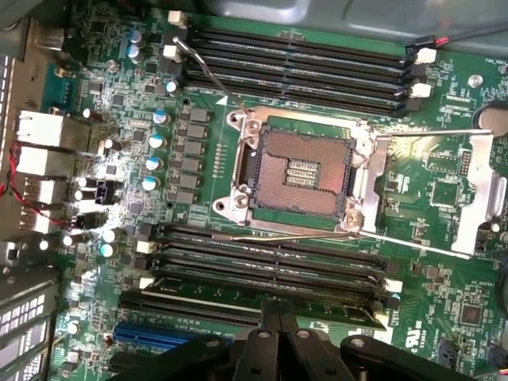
Can I get the width of the processor chip at (304, 170)? Give it in cm. Leave out the unit. 5.7
